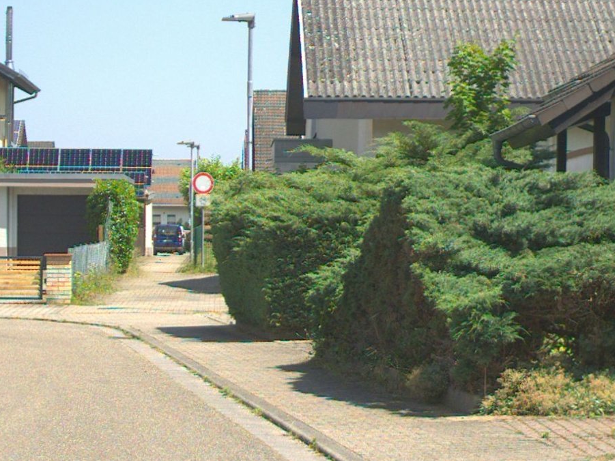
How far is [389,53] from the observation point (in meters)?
48.6

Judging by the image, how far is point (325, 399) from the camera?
20523mm

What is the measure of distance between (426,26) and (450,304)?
31.1 meters

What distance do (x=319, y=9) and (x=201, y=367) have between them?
26073 millimetres

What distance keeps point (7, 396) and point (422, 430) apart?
4.33 meters

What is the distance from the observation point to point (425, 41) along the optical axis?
49.1 m

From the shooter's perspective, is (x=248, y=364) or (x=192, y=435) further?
(x=248, y=364)

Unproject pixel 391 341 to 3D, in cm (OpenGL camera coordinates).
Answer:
(81, -106, -2253)

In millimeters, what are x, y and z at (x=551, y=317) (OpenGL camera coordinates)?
(1924, -681, -18460)

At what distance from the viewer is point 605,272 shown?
59.5 ft

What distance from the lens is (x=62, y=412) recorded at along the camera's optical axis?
61.4 ft

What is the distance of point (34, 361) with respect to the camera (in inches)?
983

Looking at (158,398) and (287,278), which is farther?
(287,278)

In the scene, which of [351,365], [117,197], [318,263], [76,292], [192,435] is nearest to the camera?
[192,435]

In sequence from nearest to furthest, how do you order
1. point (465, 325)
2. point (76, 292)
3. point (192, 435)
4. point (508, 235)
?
point (192, 435) → point (465, 325) → point (508, 235) → point (76, 292)

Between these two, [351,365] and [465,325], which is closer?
[465,325]

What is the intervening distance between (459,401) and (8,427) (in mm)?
4137

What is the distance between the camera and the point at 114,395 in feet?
67.1

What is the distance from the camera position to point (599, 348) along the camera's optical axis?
62.6ft

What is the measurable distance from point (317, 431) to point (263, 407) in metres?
2.68

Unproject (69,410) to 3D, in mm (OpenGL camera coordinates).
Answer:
(-1913, -1445, -18819)

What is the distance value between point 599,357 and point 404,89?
28.6 meters

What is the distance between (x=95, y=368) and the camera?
79.4ft
